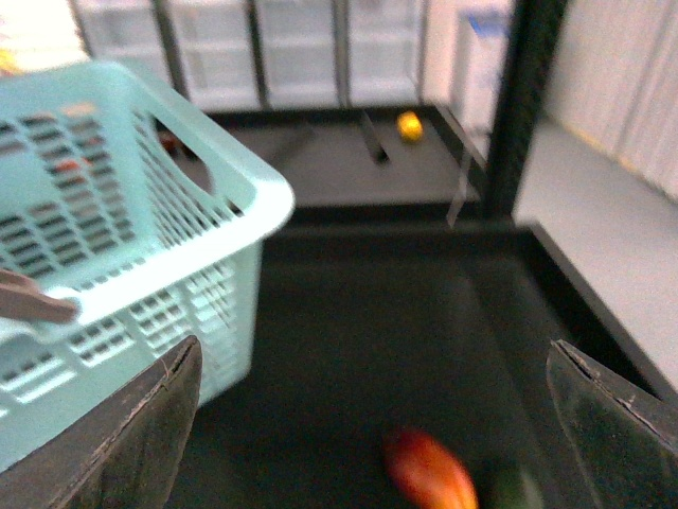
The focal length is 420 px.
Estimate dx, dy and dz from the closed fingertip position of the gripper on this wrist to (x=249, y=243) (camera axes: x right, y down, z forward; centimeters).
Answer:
(-5.6, -3.1, 12.8)

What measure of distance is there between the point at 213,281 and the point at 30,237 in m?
0.258

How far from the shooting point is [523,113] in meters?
0.694

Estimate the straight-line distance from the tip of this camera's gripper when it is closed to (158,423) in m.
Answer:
0.048

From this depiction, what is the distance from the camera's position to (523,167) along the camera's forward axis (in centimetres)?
77.1

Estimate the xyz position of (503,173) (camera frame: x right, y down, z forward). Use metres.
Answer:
(0.301, -0.158, 0.771)

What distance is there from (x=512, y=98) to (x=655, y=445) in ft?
2.378

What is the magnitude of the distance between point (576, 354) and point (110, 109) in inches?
16.54

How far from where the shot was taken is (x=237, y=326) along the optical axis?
323 millimetres

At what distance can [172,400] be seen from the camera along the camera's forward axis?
0.083 metres

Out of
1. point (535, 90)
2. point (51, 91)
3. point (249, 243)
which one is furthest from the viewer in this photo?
point (535, 90)

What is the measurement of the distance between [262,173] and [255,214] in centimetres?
3.6

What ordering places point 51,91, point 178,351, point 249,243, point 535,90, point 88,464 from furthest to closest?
point 535,90, point 51,91, point 249,243, point 178,351, point 88,464

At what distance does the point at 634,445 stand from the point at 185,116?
315 millimetres

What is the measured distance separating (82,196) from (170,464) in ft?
1.333

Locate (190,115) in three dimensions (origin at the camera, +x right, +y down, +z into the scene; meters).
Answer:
(-0.109, -0.106, 0.307)

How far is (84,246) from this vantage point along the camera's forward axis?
0.437m

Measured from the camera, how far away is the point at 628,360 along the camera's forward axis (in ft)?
1.685

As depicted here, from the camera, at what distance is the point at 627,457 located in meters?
0.075

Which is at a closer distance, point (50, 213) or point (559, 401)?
point (559, 401)

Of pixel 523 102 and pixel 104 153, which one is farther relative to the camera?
pixel 523 102

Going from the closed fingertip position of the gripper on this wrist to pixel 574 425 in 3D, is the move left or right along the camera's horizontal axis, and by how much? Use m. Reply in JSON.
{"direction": "right", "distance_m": 0.042}

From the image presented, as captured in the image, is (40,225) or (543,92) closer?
(40,225)

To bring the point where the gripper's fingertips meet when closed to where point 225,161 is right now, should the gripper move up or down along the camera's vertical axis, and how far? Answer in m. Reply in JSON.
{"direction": "up", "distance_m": 0.085}

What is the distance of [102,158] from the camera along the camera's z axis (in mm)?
403

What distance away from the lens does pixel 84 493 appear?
60 mm

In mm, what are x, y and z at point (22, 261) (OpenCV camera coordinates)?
(-305, 2, 402)
